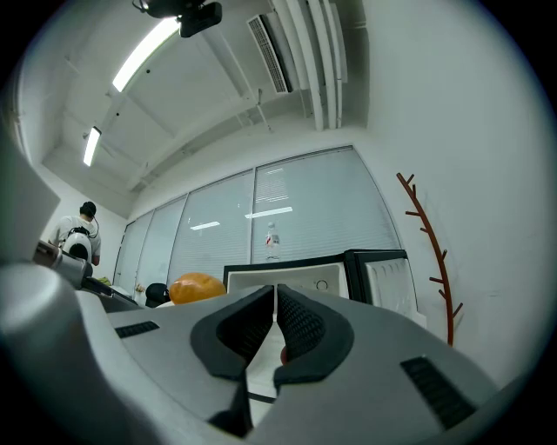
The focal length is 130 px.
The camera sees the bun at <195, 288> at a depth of one hundred sixty-three millimetres.
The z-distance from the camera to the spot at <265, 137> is one thousand five hundred ninety-seven millimetres.
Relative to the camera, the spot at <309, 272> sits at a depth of three hundred eighty-seven millimetres.
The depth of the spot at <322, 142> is one thousand two hundred sixty-one millimetres.
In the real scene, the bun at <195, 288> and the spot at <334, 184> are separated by one thousand one hundred twenty-four millimetres, point to point.
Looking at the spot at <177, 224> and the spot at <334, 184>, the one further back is the spot at <177, 224>.
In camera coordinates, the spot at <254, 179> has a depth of one thousand three hundred thirteen millimetres.
